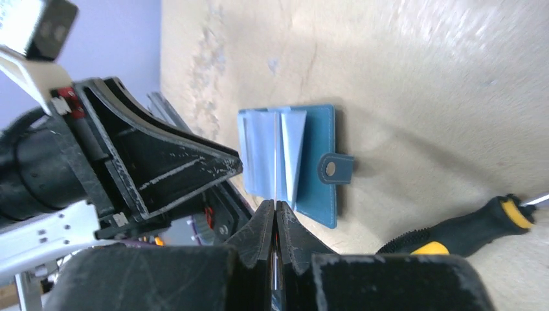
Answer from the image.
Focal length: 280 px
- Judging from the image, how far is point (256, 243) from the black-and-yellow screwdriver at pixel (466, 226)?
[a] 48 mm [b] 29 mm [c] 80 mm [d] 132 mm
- [d]
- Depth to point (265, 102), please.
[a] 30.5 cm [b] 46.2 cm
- [a]
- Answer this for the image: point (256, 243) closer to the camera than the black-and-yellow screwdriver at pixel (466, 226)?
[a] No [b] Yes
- [b]
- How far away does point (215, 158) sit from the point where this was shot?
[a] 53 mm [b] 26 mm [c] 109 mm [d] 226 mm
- [d]
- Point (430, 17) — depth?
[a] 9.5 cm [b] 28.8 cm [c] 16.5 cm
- [c]
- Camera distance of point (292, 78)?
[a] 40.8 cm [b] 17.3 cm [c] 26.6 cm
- [c]
